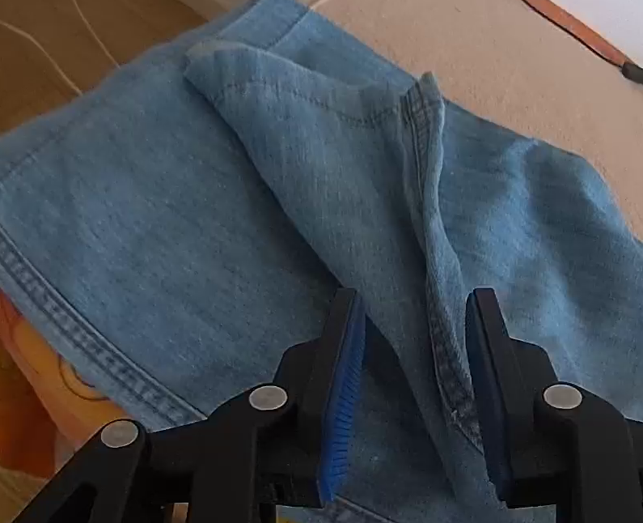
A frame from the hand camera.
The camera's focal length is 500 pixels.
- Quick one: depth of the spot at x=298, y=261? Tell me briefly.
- Its depth is about 18.2 cm.
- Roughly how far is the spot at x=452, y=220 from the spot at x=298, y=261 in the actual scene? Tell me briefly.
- Roughly 7.1 cm in a straight line.
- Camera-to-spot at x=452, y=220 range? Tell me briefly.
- It's about 20.8 cm away.
